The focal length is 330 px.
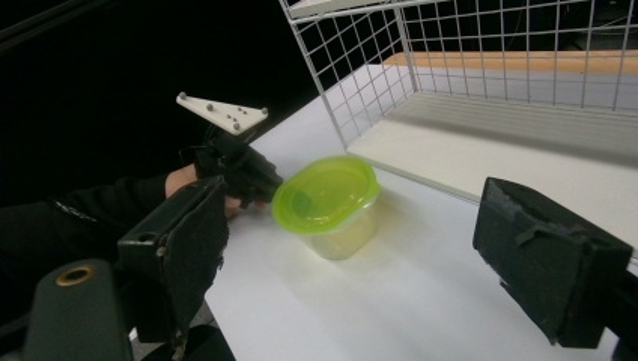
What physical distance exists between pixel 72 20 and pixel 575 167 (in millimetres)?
1175

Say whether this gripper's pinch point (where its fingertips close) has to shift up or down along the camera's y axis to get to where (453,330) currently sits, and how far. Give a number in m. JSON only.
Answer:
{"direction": "down", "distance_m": 0.099}

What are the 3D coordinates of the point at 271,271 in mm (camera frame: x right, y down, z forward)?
(-49, 96, 348)

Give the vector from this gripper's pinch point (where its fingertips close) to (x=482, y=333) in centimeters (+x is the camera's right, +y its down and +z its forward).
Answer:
(10.5, 9.7, 11.2)

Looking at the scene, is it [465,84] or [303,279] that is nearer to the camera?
[303,279]

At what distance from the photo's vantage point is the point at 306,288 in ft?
1.03

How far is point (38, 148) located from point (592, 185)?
1258mm

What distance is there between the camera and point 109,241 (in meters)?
0.40

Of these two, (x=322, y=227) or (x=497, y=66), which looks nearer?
(x=322, y=227)

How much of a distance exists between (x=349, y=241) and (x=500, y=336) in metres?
0.14

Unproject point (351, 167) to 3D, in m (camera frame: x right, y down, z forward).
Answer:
(0.036, -0.014, 0.344)

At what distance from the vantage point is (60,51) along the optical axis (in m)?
0.91

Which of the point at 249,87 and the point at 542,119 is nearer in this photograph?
the point at 542,119

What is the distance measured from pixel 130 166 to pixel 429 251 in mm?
1109

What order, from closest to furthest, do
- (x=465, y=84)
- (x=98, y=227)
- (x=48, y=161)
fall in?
(x=98, y=227) < (x=465, y=84) < (x=48, y=161)

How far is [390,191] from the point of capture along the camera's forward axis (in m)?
0.37

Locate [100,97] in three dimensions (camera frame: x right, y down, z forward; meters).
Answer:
(-0.665, -0.259, 0.991)

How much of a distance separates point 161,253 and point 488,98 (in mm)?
436

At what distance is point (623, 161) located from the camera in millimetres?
265

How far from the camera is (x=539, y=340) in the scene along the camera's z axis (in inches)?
8.22

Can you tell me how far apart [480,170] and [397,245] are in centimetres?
11.2

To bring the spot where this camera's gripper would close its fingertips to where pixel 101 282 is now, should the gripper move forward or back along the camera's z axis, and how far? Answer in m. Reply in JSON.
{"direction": "back", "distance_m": 0.053}

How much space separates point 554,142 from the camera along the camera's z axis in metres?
0.31

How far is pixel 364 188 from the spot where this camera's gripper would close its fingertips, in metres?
0.20

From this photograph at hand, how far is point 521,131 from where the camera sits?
1.110 feet

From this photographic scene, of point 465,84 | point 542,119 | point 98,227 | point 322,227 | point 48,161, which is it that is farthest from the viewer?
point 48,161

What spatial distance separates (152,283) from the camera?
2.66 inches
